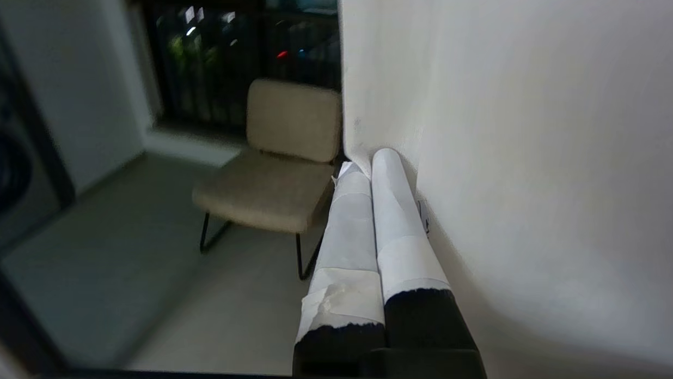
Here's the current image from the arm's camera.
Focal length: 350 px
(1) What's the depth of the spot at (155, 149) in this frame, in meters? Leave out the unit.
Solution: 2.61
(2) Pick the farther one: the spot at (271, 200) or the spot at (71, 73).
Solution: spot at (71, 73)
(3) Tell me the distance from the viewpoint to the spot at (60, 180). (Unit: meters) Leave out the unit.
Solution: 2.07
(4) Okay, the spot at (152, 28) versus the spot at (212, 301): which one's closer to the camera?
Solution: spot at (212, 301)
